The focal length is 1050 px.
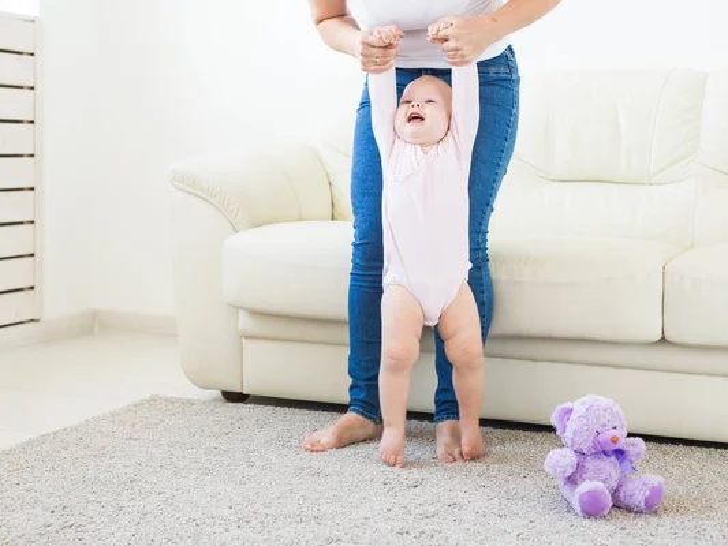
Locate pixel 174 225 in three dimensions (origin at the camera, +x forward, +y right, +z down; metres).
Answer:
(2.39, -0.43, -0.11)

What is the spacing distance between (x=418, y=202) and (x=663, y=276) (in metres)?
0.50

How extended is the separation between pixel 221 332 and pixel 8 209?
3.51ft

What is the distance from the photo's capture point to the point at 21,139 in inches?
124

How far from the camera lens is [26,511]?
5.38ft

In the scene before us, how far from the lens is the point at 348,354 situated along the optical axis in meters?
2.14

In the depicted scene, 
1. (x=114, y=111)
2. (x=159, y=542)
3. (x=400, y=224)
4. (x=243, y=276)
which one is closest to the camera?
(x=159, y=542)

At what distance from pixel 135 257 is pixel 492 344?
168 centimetres

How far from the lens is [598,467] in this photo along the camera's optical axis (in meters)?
1.63

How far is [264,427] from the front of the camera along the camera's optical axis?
2.14 metres

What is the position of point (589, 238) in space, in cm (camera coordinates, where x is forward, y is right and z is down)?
(221, 47, -7)

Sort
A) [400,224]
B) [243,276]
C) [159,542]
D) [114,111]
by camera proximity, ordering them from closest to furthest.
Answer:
[159,542] → [400,224] → [243,276] → [114,111]

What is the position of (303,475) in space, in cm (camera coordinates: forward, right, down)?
(182, -10, 35)

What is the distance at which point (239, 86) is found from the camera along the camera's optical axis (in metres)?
3.27

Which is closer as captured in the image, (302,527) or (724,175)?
(302,527)

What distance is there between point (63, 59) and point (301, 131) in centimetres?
80

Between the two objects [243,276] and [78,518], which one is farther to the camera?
[243,276]

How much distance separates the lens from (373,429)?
2.05m

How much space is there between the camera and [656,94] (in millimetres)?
2562

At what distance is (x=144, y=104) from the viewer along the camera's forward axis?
3388 mm

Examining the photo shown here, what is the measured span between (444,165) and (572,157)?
32.6 inches

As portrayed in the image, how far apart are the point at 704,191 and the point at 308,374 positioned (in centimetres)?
103

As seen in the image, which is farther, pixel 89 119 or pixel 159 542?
pixel 89 119
